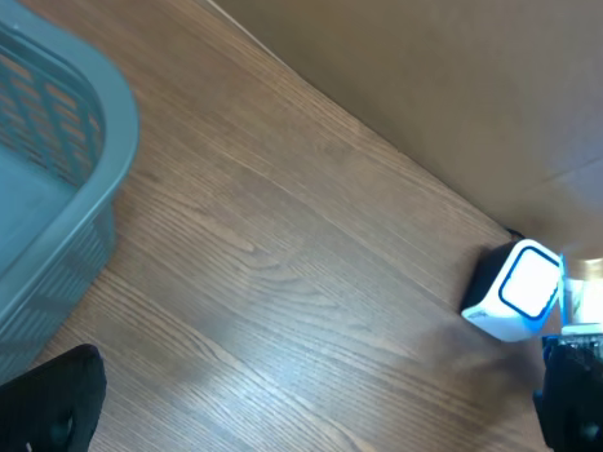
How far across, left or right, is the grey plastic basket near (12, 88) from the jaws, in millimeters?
231 left
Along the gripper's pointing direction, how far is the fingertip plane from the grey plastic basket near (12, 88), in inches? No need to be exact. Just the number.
10
